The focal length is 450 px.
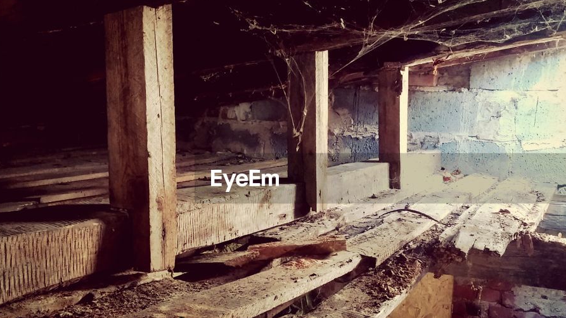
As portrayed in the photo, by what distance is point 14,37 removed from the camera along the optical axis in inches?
103

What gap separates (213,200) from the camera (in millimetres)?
2386

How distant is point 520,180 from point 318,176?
11.1 ft

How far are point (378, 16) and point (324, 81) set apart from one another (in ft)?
2.16

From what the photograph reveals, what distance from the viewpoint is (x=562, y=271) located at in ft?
10.0

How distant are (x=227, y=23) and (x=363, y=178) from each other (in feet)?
5.84

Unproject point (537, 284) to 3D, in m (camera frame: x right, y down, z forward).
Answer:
(1.89, 0.93, 3.15)

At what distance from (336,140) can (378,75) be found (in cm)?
109

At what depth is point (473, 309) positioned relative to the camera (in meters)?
4.07

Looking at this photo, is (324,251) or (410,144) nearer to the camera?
(324,251)

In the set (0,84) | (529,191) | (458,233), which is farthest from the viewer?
(529,191)

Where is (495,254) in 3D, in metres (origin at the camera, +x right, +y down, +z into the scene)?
(1.24, 0.56, 2.50)

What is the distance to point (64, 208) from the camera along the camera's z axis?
6.64ft

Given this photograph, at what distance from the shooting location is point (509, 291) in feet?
12.6

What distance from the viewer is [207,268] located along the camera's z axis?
6.99 ft

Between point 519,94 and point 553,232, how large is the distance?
2.37 m

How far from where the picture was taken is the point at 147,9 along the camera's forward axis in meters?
1.82

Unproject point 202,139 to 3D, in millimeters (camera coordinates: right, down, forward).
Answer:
(-1003, -247, 5733)

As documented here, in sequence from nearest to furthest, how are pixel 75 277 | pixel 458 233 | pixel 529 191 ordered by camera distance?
1. pixel 75 277
2. pixel 458 233
3. pixel 529 191

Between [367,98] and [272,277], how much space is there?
12.7 feet

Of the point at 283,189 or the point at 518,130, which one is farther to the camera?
the point at 518,130

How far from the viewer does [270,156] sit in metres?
5.40

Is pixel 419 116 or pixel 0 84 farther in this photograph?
pixel 419 116
